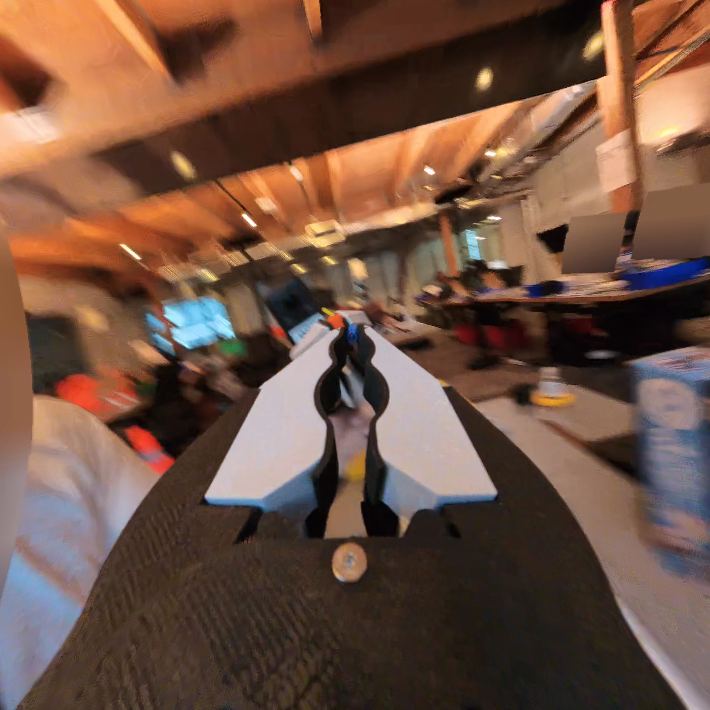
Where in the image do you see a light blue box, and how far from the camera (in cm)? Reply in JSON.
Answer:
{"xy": [676, 453], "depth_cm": 26.4}

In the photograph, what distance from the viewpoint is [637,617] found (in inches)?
10.96

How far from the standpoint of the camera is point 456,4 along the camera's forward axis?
2.425m

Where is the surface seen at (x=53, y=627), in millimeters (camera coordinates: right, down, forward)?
(-240, 217, 237)

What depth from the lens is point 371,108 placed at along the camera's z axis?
258.7cm

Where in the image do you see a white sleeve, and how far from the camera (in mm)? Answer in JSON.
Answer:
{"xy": [57, 499], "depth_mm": 262}

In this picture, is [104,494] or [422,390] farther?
[104,494]

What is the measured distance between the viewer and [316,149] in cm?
295.3

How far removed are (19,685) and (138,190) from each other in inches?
162.40

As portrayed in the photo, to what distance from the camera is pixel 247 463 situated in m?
0.071

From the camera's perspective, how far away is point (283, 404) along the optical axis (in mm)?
89

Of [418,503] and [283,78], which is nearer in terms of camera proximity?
[418,503]

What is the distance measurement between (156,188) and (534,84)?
3.733m

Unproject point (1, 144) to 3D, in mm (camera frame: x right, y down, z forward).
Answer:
(-3013, -1791, 2537)

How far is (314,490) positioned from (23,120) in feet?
13.781

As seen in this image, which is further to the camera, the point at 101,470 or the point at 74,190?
the point at 74,190

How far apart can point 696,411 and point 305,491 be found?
0.329 metres

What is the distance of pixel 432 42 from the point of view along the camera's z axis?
8.104 feet

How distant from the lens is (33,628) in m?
0.230

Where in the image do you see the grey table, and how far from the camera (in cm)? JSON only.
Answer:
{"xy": [576, 492], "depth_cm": 43.7}
